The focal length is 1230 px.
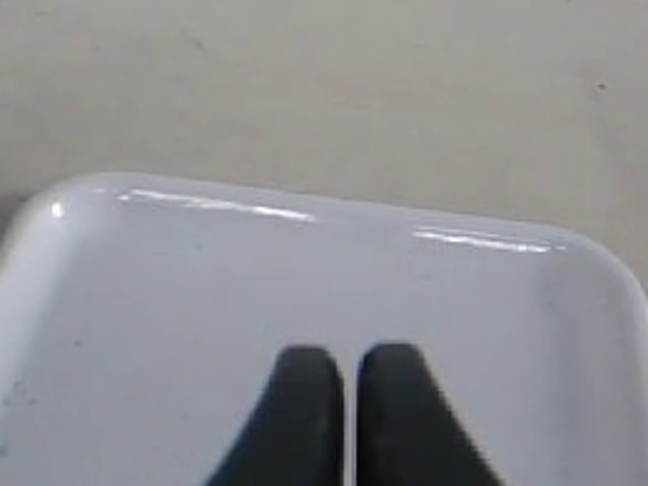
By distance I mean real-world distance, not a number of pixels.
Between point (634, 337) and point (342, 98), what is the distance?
0.505 ft

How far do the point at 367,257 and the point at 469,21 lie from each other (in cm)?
16.2

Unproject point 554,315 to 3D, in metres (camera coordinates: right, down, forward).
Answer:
(0.071, 0.022, 0.382)

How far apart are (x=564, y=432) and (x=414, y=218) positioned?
90 millimetres

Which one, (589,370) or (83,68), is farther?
(83,68)

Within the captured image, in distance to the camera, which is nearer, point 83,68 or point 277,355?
point 277,355

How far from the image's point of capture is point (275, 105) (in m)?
0.46

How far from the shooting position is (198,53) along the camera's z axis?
48.3cm

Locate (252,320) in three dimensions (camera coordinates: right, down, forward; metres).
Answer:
(-0.021, 0.023, 0.374)

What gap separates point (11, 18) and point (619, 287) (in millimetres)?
264

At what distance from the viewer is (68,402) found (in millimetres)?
348

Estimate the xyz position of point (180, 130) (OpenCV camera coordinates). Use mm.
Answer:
(-52, -40, 443)

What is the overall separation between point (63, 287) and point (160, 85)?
11.2cm

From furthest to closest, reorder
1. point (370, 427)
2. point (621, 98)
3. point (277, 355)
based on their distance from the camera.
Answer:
point (621, 98) > point (277, 355) > point (370, 427)

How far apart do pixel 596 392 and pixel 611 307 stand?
0.03 metres

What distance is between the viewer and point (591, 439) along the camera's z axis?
346 mm

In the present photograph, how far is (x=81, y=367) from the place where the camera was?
0.36 m

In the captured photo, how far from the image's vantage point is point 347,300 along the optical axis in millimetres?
382

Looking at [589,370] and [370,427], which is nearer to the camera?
[370,427]

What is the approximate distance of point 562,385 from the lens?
0.36 metres

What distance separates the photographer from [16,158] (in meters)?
0.43

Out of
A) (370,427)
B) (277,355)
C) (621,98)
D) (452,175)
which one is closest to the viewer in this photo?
(370,427)

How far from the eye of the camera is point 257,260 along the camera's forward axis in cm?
39.4
